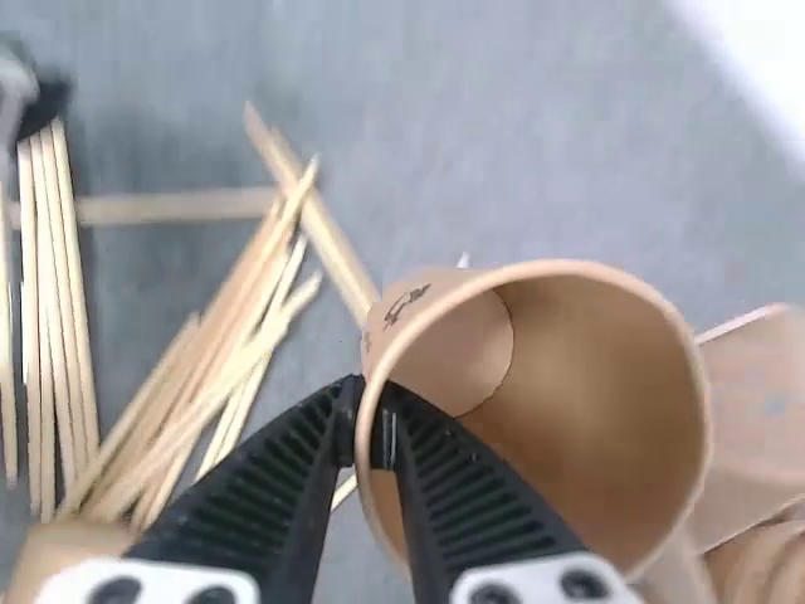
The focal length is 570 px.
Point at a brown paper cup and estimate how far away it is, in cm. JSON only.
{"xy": [752, 357], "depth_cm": 20.7}
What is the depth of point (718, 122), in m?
0.40
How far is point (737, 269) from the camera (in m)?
0.39
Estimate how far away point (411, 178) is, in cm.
34.5
